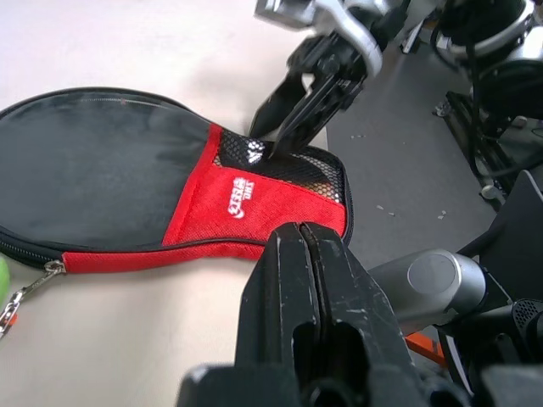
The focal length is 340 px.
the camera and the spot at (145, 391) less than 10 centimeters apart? No.
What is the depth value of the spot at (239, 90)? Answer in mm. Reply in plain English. The estimated depth of the spot at (239, 90) from the camera is 374 millimeters.
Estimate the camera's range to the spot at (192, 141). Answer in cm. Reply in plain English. Measured from the camera, the spot at (192, 141) is 27.6 centimeters away.
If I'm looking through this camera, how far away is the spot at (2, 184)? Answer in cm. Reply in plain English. In camera coordinates, the spot at (2, 184) has a depth of 21.6 centimeters.
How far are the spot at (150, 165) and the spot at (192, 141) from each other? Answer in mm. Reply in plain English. The estimated distance from the spot at (192, 141) to the spot at (150, 165) is 41 millimeters.
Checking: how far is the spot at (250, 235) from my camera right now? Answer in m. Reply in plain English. Along the camera's viewing axis, the spot at (250, 235) is 0.221 meters out.
